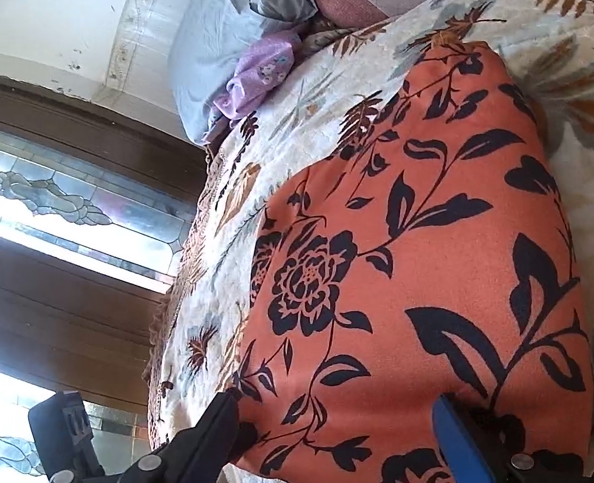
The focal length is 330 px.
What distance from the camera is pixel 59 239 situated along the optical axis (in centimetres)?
90.3

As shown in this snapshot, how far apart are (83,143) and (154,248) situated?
51.5 centimetres

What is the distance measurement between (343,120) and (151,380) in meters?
0.631

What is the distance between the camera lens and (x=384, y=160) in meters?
0.193

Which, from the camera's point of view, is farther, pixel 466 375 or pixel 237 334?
pixel 237 334

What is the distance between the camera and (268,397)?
194mm

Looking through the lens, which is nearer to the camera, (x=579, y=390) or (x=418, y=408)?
(x=579, y=390)

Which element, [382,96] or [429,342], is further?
[382,96]

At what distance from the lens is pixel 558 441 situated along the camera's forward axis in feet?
0.205

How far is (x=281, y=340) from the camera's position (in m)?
0.204

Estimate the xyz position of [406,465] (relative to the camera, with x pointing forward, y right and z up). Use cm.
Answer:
(10.1, 4.2, -8.7)

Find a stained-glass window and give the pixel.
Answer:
[34,194]

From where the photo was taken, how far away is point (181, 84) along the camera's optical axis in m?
0.850

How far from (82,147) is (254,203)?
0.953 meters

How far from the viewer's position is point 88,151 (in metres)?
1.016

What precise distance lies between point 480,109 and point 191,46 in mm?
855

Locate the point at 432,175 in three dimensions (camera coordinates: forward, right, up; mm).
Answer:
(150, 65, 35)

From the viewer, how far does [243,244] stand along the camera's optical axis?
0.469 meters
